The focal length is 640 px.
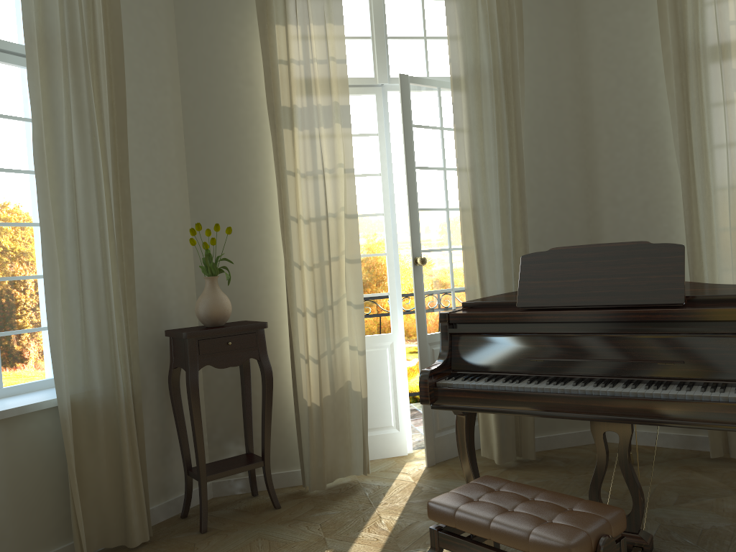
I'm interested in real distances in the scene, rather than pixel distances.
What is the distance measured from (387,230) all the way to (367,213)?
0.19 m

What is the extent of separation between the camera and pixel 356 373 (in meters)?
4.13

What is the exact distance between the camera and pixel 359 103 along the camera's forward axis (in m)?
4.60

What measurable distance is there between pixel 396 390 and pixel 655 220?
2171 millimetres

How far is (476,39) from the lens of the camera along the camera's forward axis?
4.24 meters

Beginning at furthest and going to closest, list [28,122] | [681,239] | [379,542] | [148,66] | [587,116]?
[587,116] > [681,239] > [148,66] > [28,122] > [379,542]

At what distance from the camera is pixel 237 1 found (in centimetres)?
411

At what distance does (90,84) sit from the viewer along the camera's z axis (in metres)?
3.28

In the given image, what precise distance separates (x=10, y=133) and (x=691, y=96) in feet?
13.4

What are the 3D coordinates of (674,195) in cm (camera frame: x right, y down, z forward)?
(208, -55, 432)

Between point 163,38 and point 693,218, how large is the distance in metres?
3.53

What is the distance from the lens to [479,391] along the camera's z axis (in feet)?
9.30

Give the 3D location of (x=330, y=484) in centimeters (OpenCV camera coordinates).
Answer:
(-25, 136, 416)

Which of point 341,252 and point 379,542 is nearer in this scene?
point 379,542

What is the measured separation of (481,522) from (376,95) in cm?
329

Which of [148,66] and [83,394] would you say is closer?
[83,394]

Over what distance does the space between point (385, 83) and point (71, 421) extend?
3.02 m

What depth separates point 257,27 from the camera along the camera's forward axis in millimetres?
4136

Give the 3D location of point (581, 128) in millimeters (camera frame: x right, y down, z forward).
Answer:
(1542, -1069, 4613)

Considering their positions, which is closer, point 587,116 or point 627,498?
point 627,498

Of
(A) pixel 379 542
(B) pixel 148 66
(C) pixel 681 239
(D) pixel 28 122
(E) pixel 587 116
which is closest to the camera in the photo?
(A) pixel 379 542

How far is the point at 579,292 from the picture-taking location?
113 inches

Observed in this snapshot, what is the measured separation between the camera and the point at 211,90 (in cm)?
408
